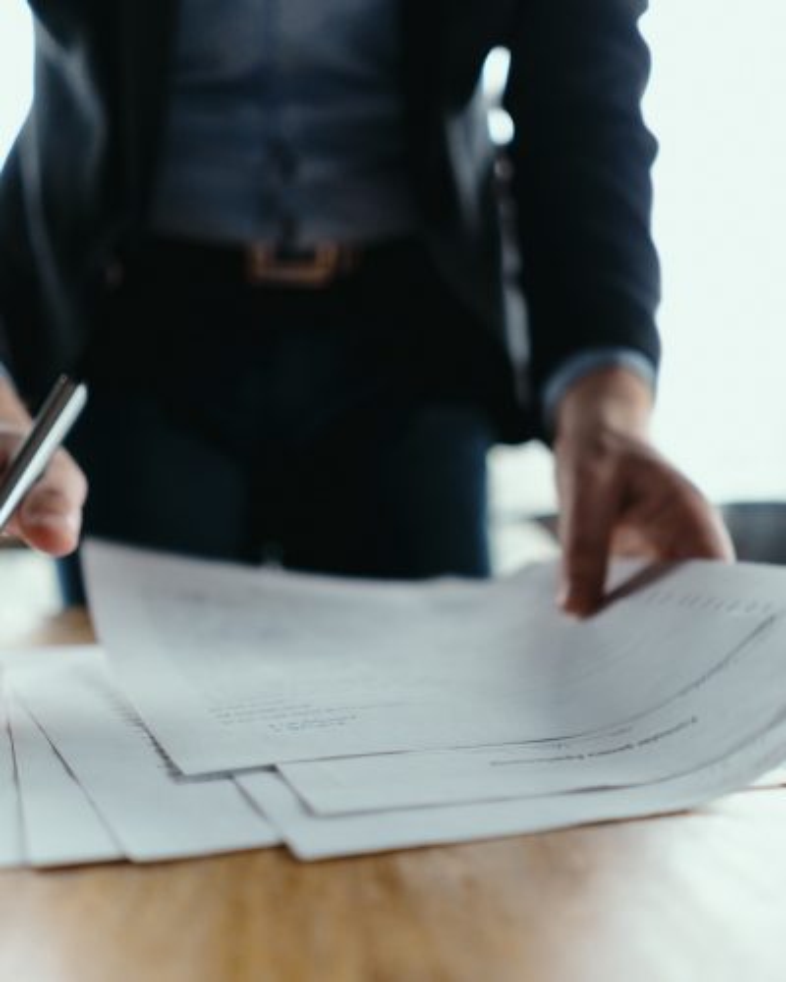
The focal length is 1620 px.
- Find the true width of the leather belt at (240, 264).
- 2.9 centimeters
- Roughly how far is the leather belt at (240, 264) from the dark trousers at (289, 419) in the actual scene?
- 11.8 centimeters
